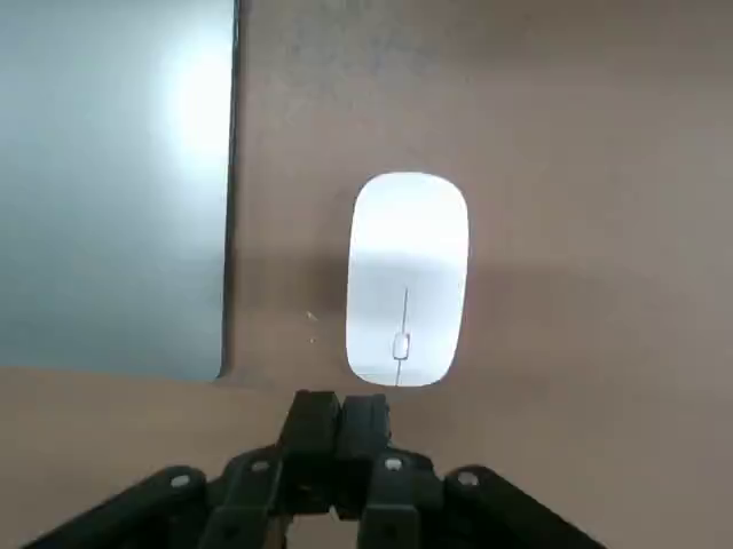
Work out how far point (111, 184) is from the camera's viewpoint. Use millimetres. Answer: 219 mm.
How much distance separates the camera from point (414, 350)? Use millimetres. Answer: 229 mm.
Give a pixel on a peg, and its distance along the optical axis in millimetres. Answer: I don't see any peg in this image.
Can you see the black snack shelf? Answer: No.
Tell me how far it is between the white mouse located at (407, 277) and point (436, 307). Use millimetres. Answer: 22 mm.
